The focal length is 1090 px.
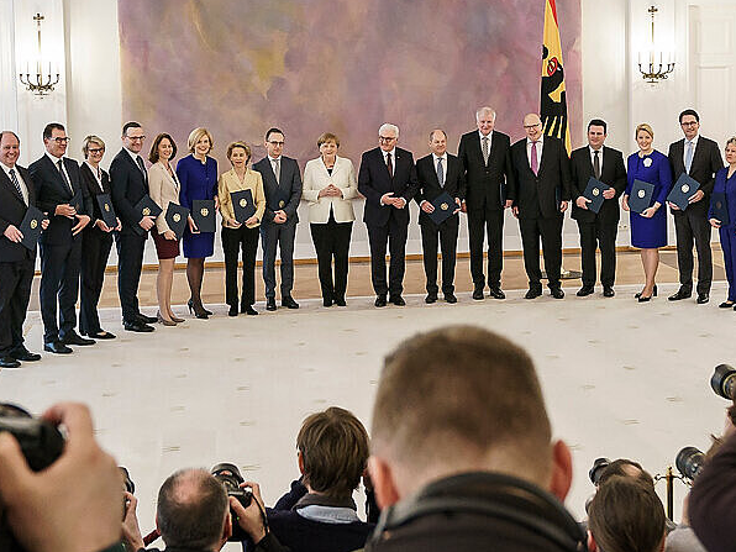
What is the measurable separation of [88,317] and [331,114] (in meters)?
5.33

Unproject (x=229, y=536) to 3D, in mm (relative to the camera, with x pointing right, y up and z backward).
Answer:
(-356, -668, -2788)

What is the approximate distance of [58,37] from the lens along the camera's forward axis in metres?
12.6

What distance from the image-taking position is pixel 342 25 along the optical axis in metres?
13.2

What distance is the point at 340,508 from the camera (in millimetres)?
2951

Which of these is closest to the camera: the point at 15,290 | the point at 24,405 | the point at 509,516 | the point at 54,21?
the point at 509,516

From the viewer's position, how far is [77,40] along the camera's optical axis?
12.7m

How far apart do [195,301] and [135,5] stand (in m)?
4.88

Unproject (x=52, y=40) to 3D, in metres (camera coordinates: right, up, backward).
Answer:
(-3.64, 2.72, -12.53)

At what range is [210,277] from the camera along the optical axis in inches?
485

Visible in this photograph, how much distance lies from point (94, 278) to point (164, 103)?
15.3 ft

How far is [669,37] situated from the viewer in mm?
13321

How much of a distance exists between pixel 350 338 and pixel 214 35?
5813 mm

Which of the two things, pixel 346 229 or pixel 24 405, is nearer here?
pixel 24 405

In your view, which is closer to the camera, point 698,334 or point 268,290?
point 698,334

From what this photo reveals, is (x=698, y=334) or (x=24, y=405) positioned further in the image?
(x=698, y=334)

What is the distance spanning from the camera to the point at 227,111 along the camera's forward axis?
12990 millimetres

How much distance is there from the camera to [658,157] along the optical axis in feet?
32.7

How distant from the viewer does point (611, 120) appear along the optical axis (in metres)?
13.6

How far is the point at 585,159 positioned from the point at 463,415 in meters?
9.60

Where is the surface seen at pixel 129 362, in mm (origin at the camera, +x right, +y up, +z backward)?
(-1722, -623, -7829)

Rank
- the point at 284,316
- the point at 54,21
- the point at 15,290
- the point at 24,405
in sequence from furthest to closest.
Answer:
1. the point at 54,21
2. the point at 284,316
3. the point at 15,290
4. the point at 24,405

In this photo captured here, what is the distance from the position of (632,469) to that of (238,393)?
4082mm
